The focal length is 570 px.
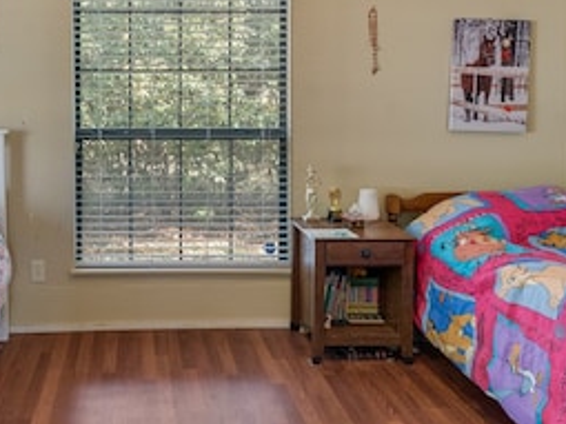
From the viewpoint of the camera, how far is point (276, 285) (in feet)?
10.5

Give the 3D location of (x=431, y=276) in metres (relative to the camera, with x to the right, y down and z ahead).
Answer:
(0.61, 0.26, 2.93)

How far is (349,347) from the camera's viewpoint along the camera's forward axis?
2986 mm

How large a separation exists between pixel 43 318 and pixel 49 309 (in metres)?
0.06

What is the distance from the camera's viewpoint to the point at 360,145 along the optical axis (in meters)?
3.19

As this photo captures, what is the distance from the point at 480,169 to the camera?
11.1 feet

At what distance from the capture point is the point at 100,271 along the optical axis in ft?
9.58

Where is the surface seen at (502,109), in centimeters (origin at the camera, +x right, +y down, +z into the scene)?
(108, -56, 333)

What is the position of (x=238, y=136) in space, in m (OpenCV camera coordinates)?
(-0.25, -0.40, 3.01)

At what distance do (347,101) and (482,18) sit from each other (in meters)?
0.81

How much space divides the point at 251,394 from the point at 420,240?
3.59 feet

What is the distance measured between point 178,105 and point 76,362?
1347 mm

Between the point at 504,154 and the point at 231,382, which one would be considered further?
the point at 504,154

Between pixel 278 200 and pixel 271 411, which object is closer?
pixel 271 411

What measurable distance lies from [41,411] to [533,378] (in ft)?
5.73

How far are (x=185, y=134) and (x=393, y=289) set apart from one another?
1.25 meters

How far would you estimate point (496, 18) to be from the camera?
3245 millimetres

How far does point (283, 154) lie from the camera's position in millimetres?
3102

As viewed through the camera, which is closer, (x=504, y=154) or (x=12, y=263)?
(x=12, y=263)

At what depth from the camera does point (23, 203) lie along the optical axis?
2766 mm

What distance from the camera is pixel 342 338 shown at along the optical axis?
292 cm
